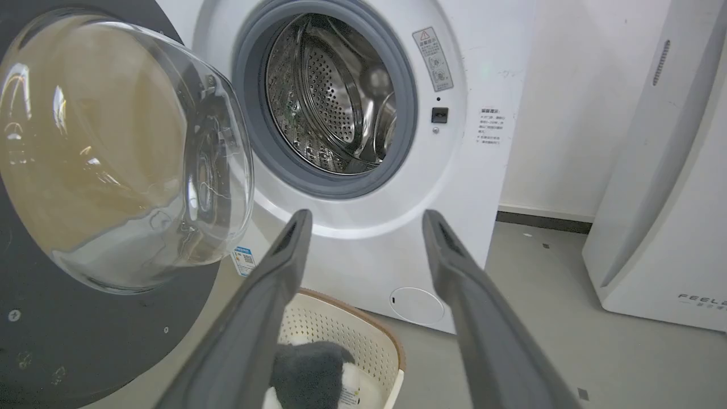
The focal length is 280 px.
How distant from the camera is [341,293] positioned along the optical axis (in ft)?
2.13

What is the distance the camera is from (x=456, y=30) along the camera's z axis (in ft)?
1.07

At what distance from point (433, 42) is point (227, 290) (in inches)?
29.39

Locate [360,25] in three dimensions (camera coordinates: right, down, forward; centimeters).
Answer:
(-0.3, -23.6, 37.0)

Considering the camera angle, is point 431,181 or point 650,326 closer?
point 431,181

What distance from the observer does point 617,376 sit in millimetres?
514

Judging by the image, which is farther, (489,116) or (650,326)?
(650,326)

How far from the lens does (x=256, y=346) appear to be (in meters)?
0.06

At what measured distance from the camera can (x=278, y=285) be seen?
0.08 meters

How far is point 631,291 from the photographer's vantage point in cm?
57.9

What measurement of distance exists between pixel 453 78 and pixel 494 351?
374 mm

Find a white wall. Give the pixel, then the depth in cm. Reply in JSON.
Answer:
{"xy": [563, 84], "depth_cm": 71.9}

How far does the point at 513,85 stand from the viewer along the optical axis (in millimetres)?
331

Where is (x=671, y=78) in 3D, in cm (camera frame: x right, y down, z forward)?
(54.1, -21.6, 45.8)

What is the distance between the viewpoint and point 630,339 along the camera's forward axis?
0.57m

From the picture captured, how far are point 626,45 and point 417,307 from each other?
79.0 centimetres

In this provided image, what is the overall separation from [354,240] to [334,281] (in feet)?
0.48
